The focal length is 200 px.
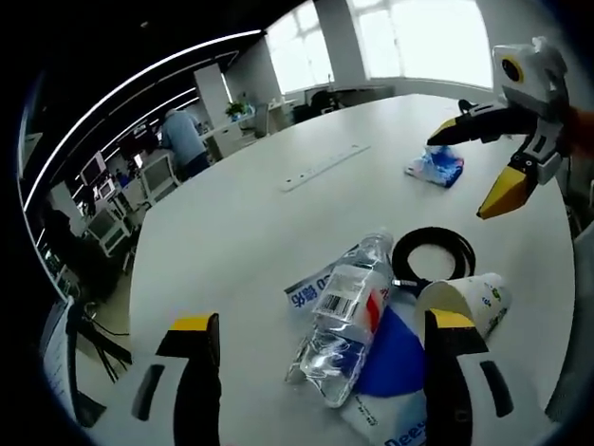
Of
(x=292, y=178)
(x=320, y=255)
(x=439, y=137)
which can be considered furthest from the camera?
(x=292, y=178)

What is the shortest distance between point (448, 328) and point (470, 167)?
1.450 ft

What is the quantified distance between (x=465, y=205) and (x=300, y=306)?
11.88 inches

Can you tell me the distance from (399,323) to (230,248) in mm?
286

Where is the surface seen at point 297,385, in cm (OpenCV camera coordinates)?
(-0.4, 15.4, 14.5)

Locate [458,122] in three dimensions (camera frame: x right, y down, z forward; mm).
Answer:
(175, -115, 148)

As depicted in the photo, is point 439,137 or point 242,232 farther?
point 242,232

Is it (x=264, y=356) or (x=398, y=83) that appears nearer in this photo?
(x=264, y=356)

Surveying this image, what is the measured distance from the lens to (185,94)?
4.390 m

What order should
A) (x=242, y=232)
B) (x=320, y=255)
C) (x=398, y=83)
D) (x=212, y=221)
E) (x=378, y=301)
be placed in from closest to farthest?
(x=378, y=301) < (x=320, y=255) < (x=242, y=232) < (x=212, y=221) < (x=398, y=83)

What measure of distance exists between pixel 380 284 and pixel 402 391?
0.101 meters

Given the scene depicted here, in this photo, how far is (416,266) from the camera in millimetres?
206

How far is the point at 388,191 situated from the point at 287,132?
720 mm

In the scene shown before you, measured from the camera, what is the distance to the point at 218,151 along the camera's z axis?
9.180 ft

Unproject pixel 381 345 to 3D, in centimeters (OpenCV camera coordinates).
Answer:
(7.4, 11.0, 14.4)

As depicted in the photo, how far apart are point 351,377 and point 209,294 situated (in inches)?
9.01

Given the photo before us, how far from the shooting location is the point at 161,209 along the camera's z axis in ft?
2.169

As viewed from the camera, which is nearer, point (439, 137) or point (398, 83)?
point (439, 137)

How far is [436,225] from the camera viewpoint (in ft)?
0.787

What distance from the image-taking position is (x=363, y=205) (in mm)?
322

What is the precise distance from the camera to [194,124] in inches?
82.44

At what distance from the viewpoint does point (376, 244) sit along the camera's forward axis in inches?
7.34

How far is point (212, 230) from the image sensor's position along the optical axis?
40.6cm
